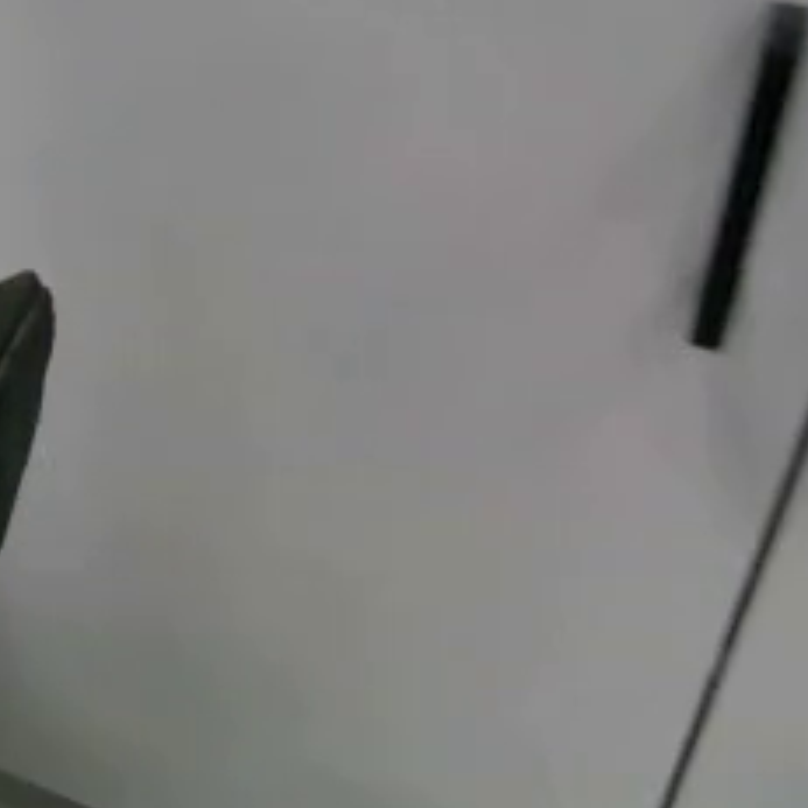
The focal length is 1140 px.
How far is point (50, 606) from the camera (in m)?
0.614
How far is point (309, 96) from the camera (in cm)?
36.6
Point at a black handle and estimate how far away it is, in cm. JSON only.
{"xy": [788, 19], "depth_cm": 28.7}
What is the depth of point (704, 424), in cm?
38.4
